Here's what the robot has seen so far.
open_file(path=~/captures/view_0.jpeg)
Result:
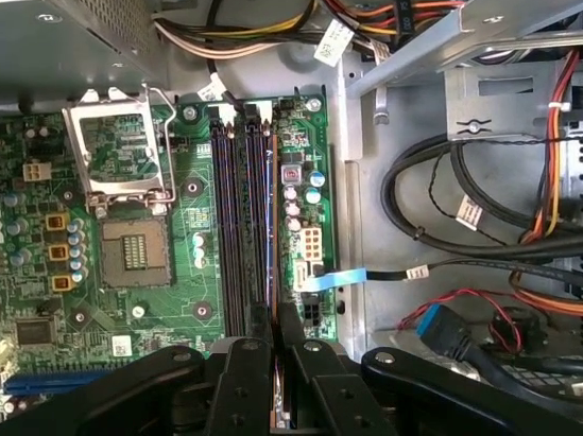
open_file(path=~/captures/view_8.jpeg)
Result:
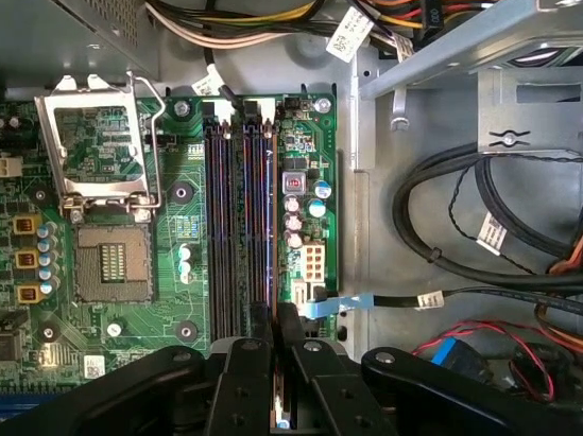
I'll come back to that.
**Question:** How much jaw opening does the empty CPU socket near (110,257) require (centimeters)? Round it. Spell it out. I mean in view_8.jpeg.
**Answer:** four centimetres

